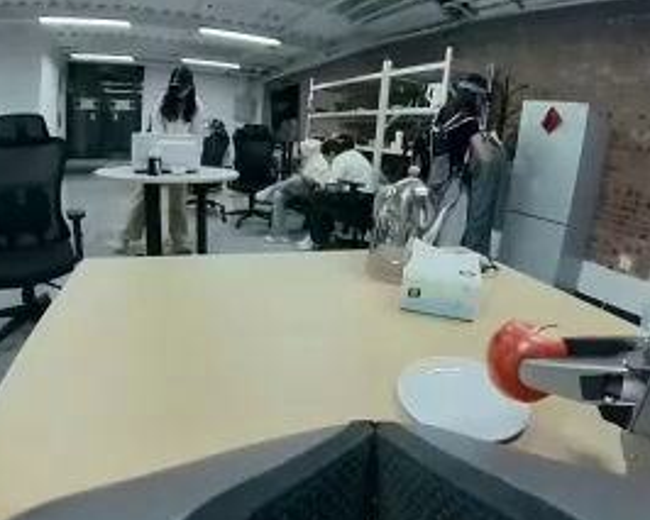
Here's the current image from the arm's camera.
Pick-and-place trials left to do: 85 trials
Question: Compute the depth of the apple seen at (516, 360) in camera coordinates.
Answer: 0.29 meters

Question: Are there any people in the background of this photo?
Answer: Yes, several people are in the room behind the table.

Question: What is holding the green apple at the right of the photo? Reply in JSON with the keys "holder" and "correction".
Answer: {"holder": "a gripper", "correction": "the apple is red, not green"}

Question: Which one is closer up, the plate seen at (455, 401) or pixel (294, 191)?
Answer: The plate seen at (455, 401)

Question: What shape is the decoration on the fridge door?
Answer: A diamond

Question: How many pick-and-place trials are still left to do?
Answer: There are 85 trials left to do.

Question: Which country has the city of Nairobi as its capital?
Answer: Nairobi is the capital of Kenya.

